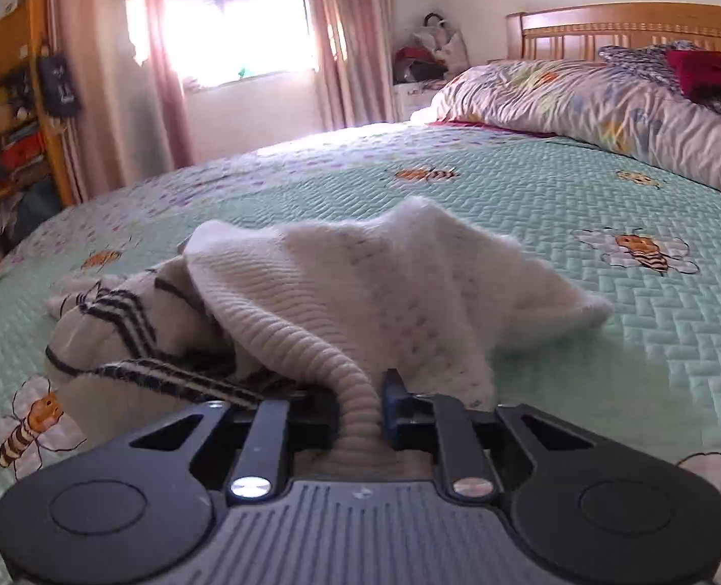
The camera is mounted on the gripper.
Operator: Where along the depth axis is the spot at pixel (541,316), counting from the camera?
Robot: Approximately 0.2 m.
Operator: What is the depth value of the spot at pixel (414,8)?
Robot: Approximately 2.0 m.
Operator: What depth would a depth sensor at the camera report for the spot at pixel (437,97)?
Robot: Approximately 1.4 m.
Operator: closer to camera: the spot at pixel (525,146) or the spot at pixel (190,108)?
Robot: The spot at pixel (525,146).
Operator: how far away is the spot at pixel (207,113) from the camera in this shot
Robot: Approximately 2.0 m.
Operator: Calculate the distance from the spot at pixel (525,146) to the spot at pixel (437,97).
Robot: Approximately 0.8 m.
Operator: Now find how far the spot at pixel (207,113) is from the spot at pixel (541,316).
Robot: Approximately 2.4 m.
Operator: I need to know if the spot at pixel (657,426) is closer than 0.064 m to the camera. (Y/N)
Robot: N.
